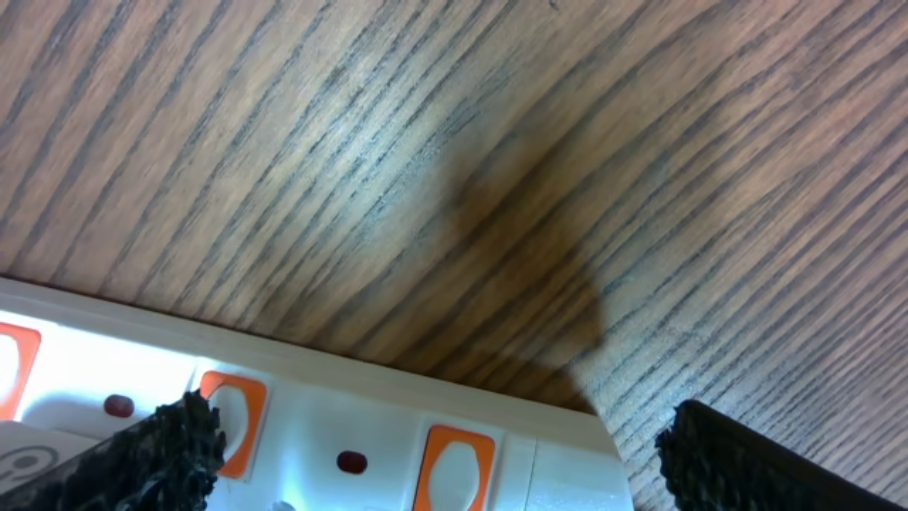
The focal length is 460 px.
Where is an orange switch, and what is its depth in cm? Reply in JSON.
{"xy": [456, 474], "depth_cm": 10.1}
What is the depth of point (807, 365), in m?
0.116
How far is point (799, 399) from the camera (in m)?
0.118
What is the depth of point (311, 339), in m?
0.122
